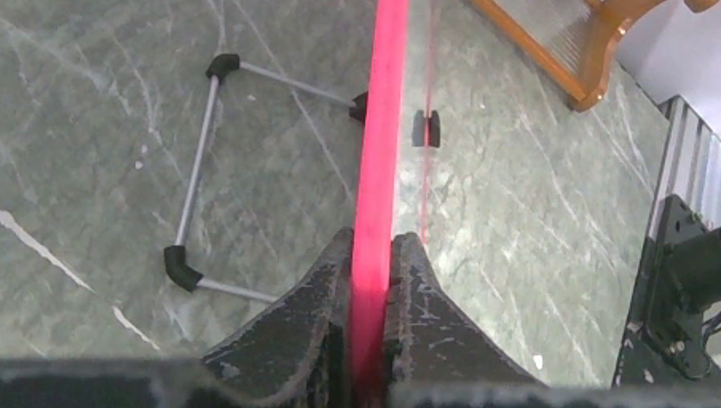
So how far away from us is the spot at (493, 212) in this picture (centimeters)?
53.7cm.

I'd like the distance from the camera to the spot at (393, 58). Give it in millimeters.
132mm.

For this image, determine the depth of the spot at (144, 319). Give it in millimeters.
350mm.

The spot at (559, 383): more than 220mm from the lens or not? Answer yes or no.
Yes.

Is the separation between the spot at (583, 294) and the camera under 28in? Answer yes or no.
Yes.

